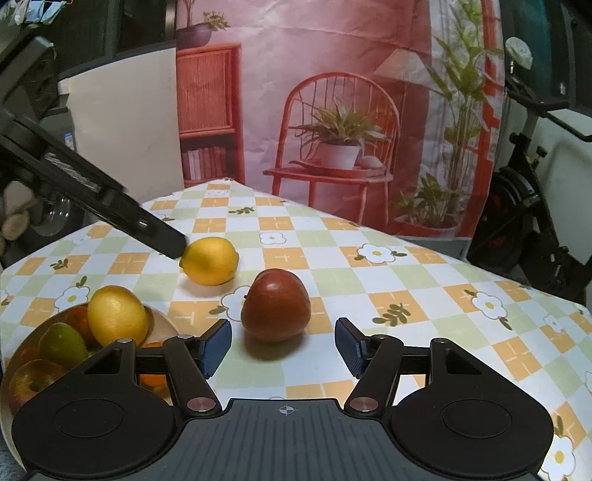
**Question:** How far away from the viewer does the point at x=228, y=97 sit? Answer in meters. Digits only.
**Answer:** 0.731

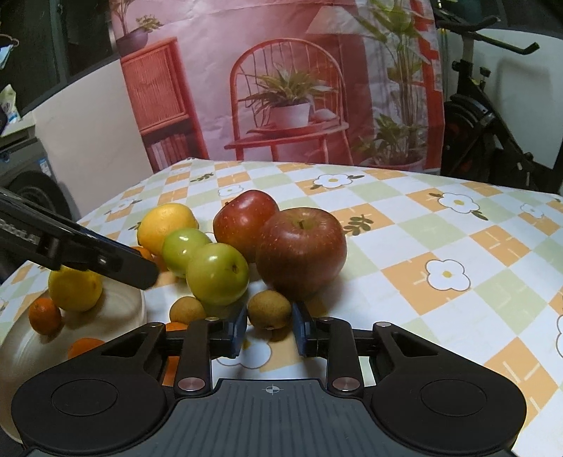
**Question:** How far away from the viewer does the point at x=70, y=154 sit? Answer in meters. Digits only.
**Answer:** 0.970

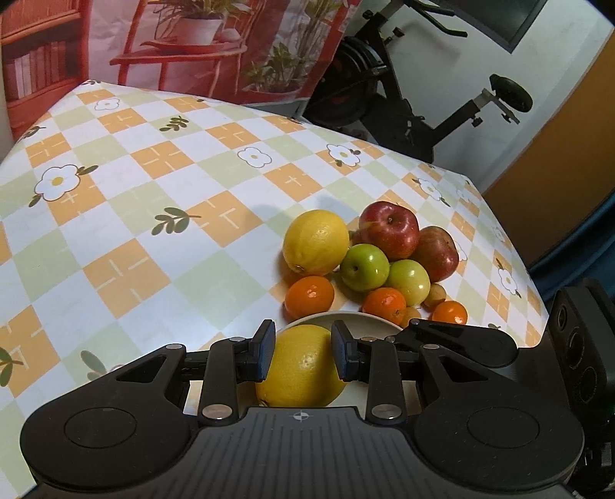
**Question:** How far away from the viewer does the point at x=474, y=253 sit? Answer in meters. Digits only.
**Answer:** 0.413

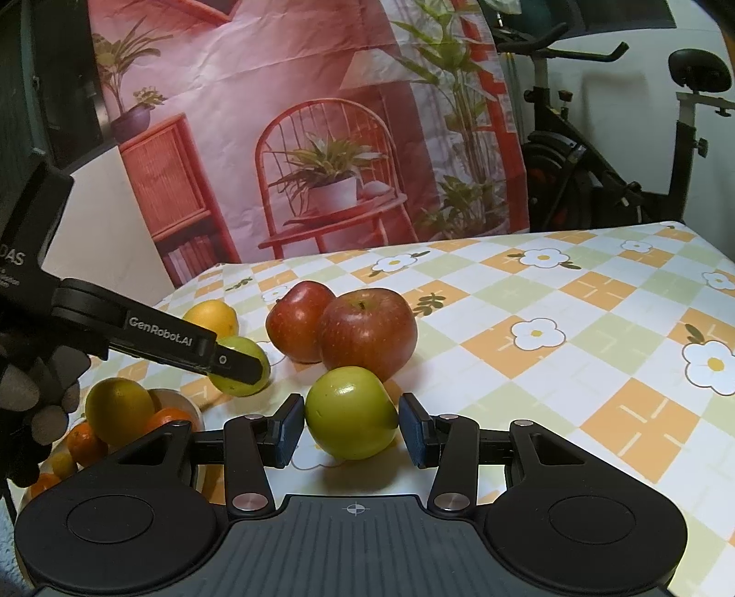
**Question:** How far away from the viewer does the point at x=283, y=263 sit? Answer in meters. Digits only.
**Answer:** 0.556

